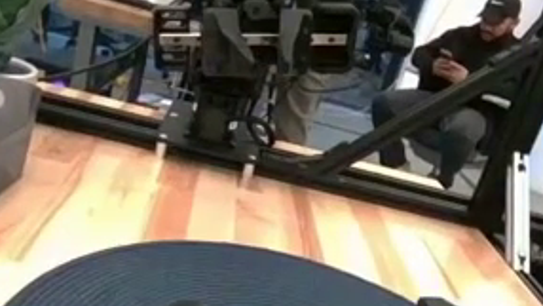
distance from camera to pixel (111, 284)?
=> Close to 0.430 metres.
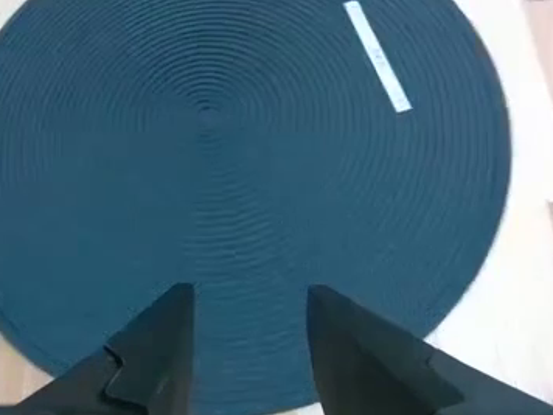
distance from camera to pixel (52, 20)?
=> Close to 0.373 metres.
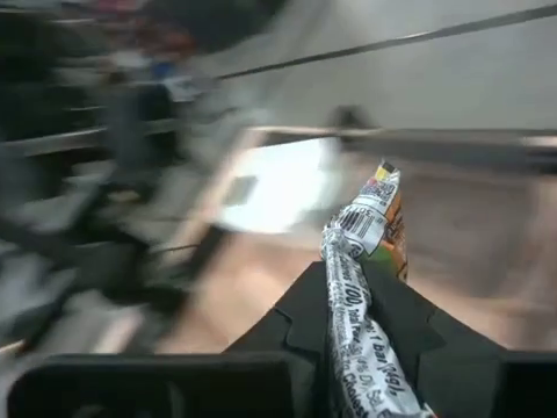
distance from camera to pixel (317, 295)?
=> Close to 0.081 metres.
